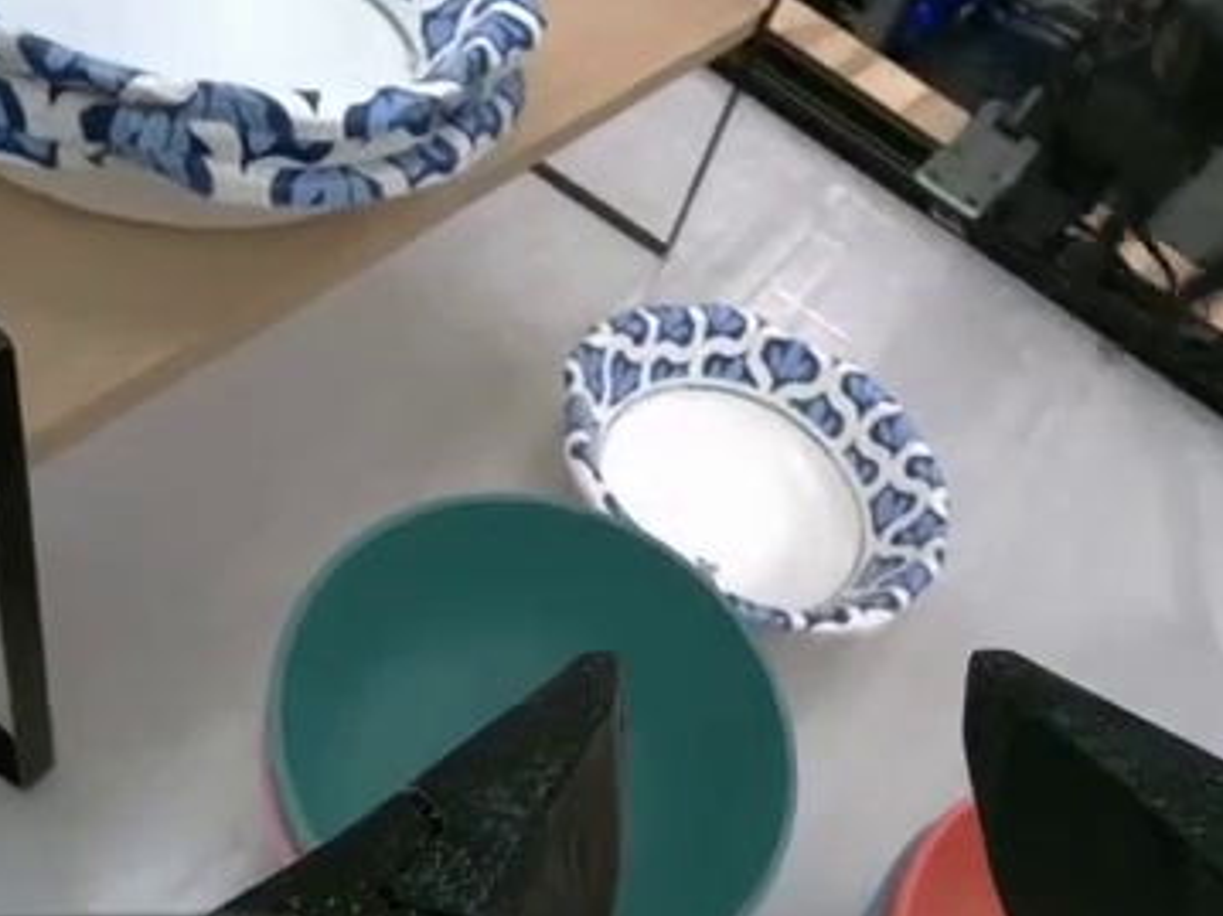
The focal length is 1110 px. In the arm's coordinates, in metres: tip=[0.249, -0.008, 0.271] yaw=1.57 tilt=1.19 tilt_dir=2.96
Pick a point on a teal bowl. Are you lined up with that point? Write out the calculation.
Teal bowl: pixel (417, 645)
Going straight down, the gripper lands: below the picture
Gap right in the picture ≈ -0.016 m
Gap up in the picture ≈ 0.144 m
Picture right, in the arm's axes = (cos(yaw), sin(yaw)) = (cos(1.57), sin(1.57)) = (0.001, 1.000)
Picture up, in the arm's axes = (-sin(yaw), cos(yaw)) = (-1.000, 0.001)
Move = gap right × picture right + gap up × picture up = -0.016 × (0.001, 1.000) + 0.144 × (-1.000, 0.001) = (-0.144, -0.016) m
New position = tip + move = (0.249, -0.008) + (-0.144, -0.016) = (0.105, -0.024) m
Distance to move = √((-0.144)² + (-0.016)²) = 0.145 m
Lined up (within 0.02 m)? 0.145 ≥ 0.02, so no
